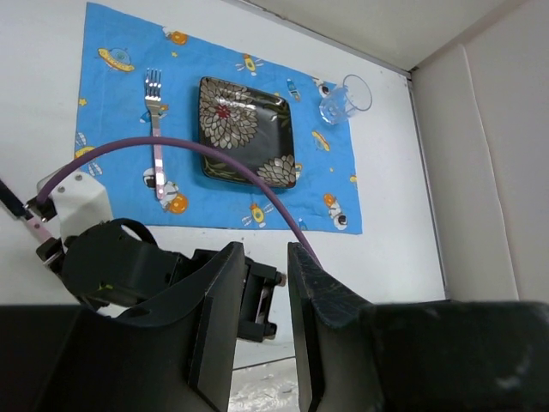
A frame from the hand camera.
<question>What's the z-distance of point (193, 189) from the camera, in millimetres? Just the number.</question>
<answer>549</answer>
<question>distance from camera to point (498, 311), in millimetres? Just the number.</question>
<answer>33</answer>
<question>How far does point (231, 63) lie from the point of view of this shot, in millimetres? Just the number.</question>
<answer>648</answer>
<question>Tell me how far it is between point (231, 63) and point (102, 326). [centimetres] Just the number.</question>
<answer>68.1</answer>
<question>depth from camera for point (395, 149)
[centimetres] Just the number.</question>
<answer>87.4</answer>
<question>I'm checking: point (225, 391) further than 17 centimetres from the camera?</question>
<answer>No.</answer>
